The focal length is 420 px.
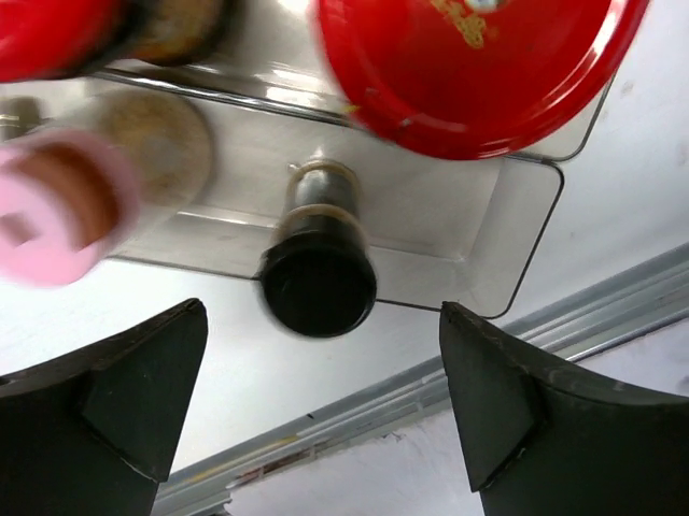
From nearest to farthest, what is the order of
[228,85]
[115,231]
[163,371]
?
1. [163,371]
2. [115,231]
3. [228,85]

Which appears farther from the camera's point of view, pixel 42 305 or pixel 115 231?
pixel 42 305

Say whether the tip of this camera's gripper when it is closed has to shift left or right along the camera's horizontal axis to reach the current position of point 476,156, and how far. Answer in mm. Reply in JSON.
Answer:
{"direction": "right", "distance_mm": 37}

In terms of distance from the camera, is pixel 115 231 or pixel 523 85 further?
pixel 115 231

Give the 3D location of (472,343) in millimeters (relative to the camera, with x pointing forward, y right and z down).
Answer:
(113, 36, 22)

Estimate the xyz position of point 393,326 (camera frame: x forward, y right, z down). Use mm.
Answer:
(278, 37, 42)

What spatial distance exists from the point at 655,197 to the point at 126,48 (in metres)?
0.270

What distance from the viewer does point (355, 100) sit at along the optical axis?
3.50 inches

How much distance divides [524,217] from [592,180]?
41 millimetres

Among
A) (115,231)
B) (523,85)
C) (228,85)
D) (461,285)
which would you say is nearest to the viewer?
(523,85)

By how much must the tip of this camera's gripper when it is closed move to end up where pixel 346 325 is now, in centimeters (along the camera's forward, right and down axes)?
(0.3, 0.9, 0.6)

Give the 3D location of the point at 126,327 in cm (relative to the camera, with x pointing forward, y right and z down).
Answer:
(28.0, -14.0, 4.4)

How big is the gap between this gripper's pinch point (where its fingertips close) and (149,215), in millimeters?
76

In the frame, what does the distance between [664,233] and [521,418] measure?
0.234 meters

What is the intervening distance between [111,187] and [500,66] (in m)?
0.120

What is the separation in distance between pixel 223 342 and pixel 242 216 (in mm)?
92

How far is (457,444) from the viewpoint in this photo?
317 mm

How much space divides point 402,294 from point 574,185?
0.381ft

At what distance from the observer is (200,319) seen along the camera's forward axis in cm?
14.6

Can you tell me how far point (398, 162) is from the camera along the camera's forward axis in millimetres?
231

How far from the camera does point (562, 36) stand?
0.269 feet

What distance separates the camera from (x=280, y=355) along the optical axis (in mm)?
289

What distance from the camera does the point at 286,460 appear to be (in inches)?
13.16

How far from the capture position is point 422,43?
0.083m

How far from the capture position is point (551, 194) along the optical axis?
0.238 m

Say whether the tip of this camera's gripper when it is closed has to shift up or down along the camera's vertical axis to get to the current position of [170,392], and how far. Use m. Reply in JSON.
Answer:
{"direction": "down", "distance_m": 0.020}

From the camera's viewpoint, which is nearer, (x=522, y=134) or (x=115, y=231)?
(x=522, y=134)
